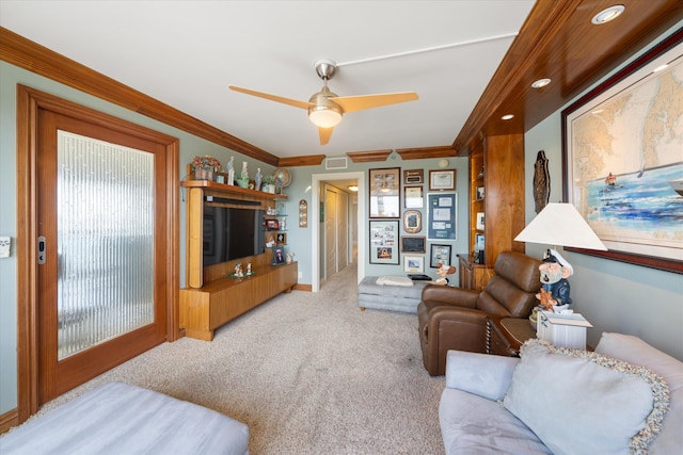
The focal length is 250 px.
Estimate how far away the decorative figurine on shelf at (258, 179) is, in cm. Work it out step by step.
Endpoints: (259, 167), (257, 190)
Real span ≈ 35.1 cm
Span in pixels = √((259 - 257)² + (190 - 167)²) = 23 px
Distance from the camera = focal length · real span / span in pixels = 250 · 35.1 / 23 = 381.5 cm
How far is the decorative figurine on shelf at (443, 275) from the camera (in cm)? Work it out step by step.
Endpoints: (447, 265), (440, 285)
Real span ≈ 26.9 cm
Span in pixels = √((447 - 440)² + (285 - 265)²) = 21 px
Distance from the camera = focal length · real span / span in pixels = 250 · 26.9 / 21 = 320.2 cm
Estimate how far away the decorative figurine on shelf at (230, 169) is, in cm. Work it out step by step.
Endpoints: (230, 156), (231, 185)
Real span ≈ 36.7 cm
Span in pixels = √((231 - 230)² + (185 - 156)²) = 29 px
Distance from the camera = focal length · real span / span in pixels = 250 · 36.7 / 29 = 316.4 cm
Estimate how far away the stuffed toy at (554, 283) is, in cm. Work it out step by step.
Endpoints: (555, 250), (551, 309)
Real span ≈ 34.2 cm
Span in pixels = √((555 - 551)² + (309 - 250)²) = 59 px
Distance from the camera = focal length · real span / span in pixels = 250 · 34.2 / 59 = 144.9 cm
